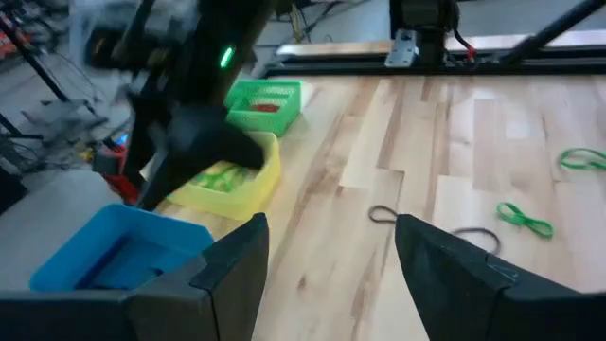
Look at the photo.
- Suppose I mirror this picture across its vertical axis. Would the blue bin seen at column 133, row 244 then appear on the right or left?
- right
- Which half of the frame is the better place to drop a tool that must not touch the part of the blue bin seen at column 133, row 244, left or right?
- right
